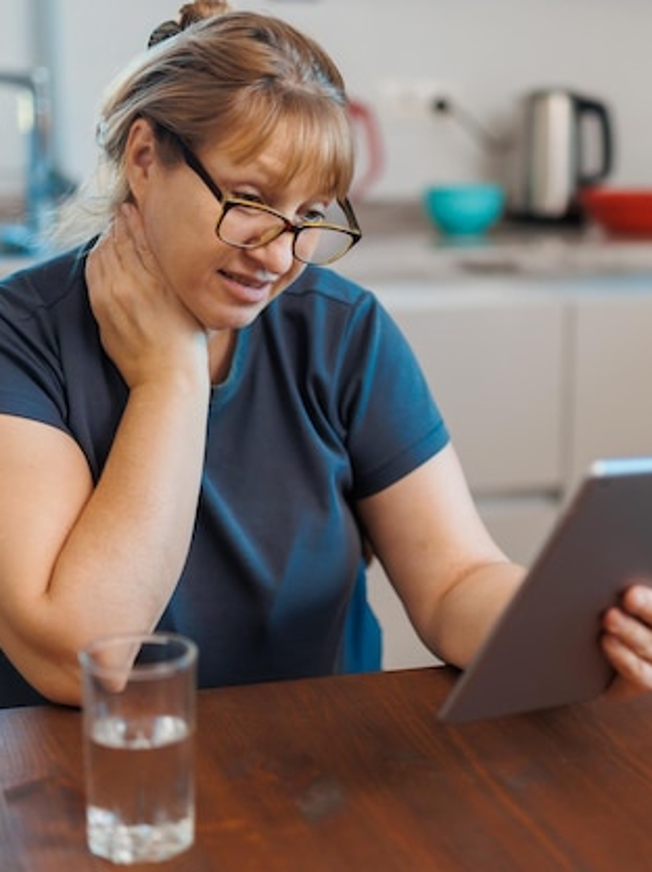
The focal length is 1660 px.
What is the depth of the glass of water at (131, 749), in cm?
94.1
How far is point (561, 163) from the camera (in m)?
3.150
